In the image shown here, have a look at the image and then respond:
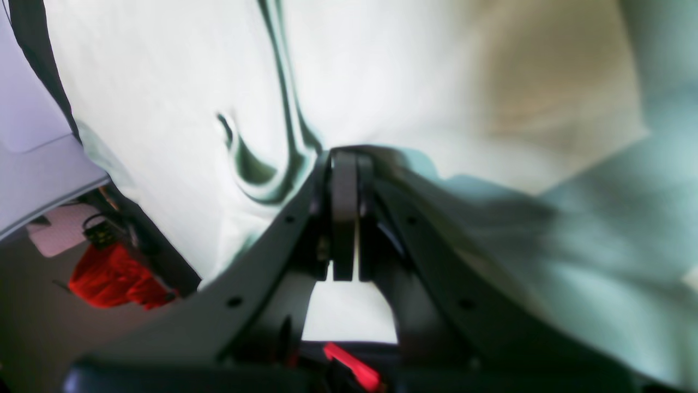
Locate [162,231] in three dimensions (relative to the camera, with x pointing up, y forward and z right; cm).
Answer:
(-5.9, 51.2, -32.1)

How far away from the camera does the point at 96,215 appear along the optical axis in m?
0.98

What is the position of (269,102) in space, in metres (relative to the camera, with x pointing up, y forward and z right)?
(0.044, 0.137, -0.036)

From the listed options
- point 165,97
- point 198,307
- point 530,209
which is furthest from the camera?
point 165,97

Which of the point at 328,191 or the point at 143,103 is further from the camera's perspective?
the point at 143,103

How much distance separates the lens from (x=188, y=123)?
0.653 ft

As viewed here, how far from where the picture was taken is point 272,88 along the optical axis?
0.13 m

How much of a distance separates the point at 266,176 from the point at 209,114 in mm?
51

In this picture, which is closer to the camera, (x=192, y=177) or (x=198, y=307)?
(x=198, y=307)

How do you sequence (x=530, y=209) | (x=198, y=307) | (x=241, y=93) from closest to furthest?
(x=198, y=307)
(x=530, y=209)
(x=241, y=93)

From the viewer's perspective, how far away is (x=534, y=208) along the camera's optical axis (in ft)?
0.29

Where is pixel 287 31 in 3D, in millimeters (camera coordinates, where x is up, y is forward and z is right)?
(61, 110, -23)

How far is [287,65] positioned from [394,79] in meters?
0.05

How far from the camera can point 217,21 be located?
12.8 centimetres

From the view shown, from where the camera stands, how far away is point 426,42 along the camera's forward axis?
8.6cm

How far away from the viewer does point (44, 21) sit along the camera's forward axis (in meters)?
0.27

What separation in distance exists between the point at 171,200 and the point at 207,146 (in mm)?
184

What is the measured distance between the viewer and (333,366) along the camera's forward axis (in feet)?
0.85

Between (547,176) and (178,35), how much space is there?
0.18 m

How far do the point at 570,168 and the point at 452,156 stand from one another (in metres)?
0.03

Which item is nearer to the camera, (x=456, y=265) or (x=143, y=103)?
(x=456, y=265)

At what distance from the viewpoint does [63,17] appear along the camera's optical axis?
0.761 feet
